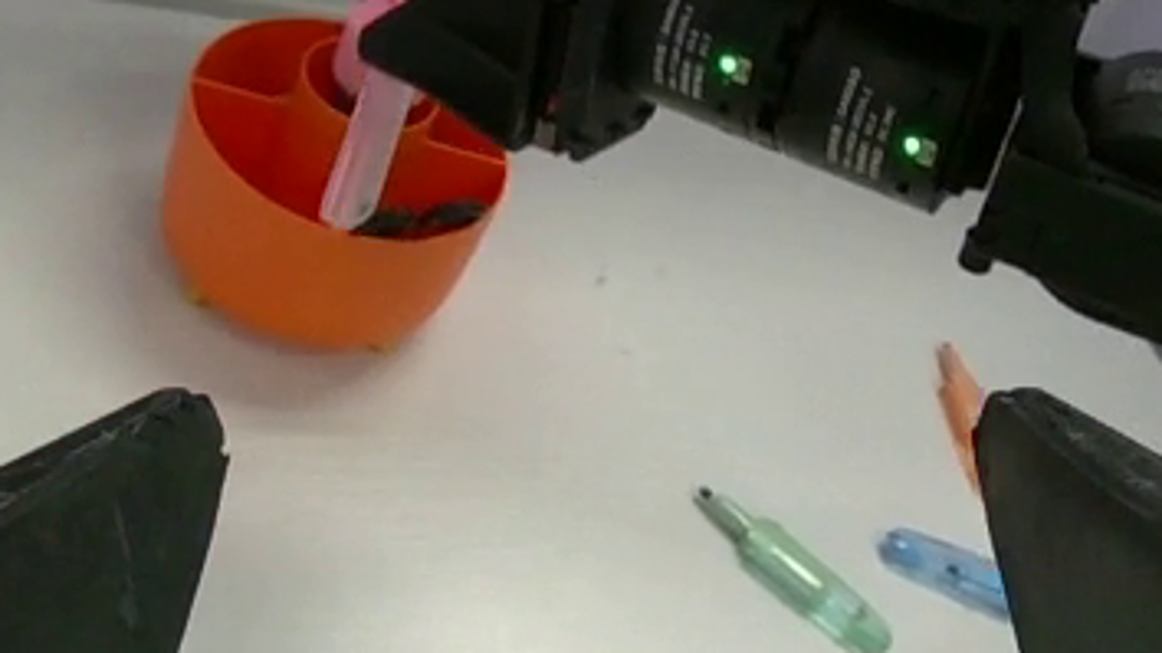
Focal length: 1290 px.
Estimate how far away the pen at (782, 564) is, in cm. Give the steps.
Actual size ≈ 11.9 cm
Endpoints: (697, 491), (883, 651)
Size in pixels = sqrt((883 - 697)^2 + (651 - 491)^2) = 245 px
Distance = focal length * actual size / size in pixels = 1290 * 11.9 / 245 = 62.7 cm
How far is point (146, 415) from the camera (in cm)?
13.2
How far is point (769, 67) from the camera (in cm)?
35.5
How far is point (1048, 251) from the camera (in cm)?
33.0
